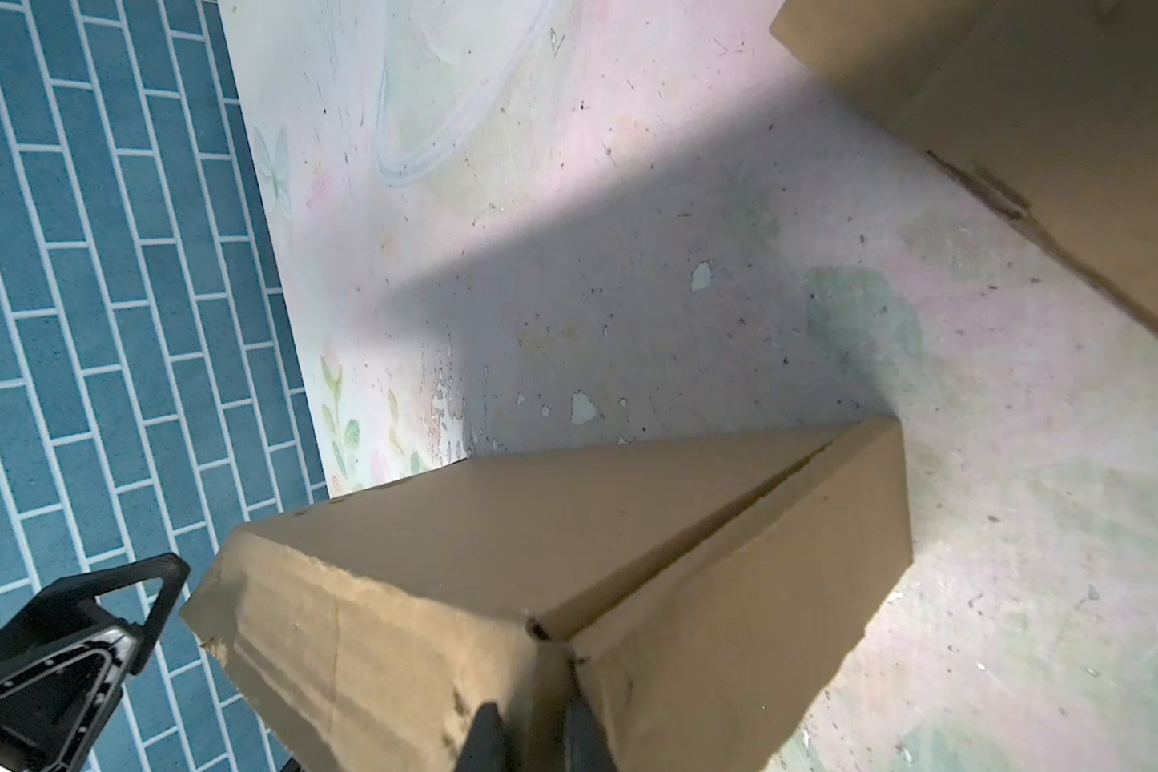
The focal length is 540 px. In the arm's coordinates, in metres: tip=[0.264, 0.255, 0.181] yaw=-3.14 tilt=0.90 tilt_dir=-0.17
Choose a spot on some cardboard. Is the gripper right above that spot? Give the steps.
Cardboard: at (683, 575)
Where the gripper would land: (888, 466)
Gap right in the image ~ 0.004 m
Gap up in the image ~ 0.016 m, ignoring height (the point only appears below the landing spot because of the viewpoint)
Image right, in the arm's axes = (cos(yaw), sin(yaw)) = (cos(-3.14), sin(-3.14)) = (-1.000, -0.002)
Image up, in the arm's axes = (-sin(yaw), cos(yaw)) = (0.002, -1.000)
Move = gap right * image right + gap up * image up = 0.004 * (-1.000, -0.002) + 0.016 * (0.002, -1.000) = (-0.004, -0.016) m
Goal = tip + move = (0.264, 0.255) + (-0.004, -0.016) = (0.260, 0.239) m
Distance to move = sqrt((-0.004)**2 + (-0.016)**2) = 0.016 m
Lined up (within 0.02 m)? 0.016 < 0.02, so yes
